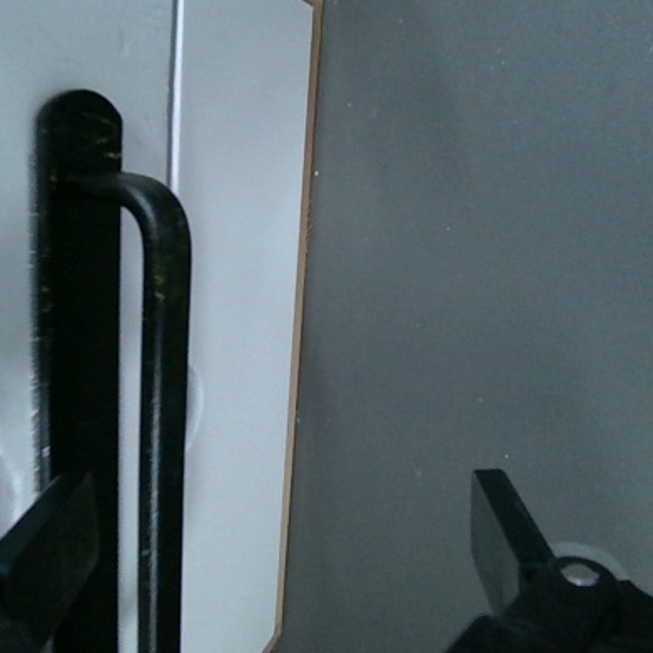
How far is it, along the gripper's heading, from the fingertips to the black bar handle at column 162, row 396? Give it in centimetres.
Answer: 0.7 centimetres ahead.
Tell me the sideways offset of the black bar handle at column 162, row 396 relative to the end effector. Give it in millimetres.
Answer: Around 32 millimetres to the left.
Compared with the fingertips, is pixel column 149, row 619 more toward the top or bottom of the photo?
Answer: Pixel column 149, row 619 is nearer the bottom of the photo than the fingertips.
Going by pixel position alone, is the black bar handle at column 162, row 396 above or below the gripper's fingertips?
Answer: The black bar handle at column 162, row 396 appears above the gripper's fingertips in the picture.
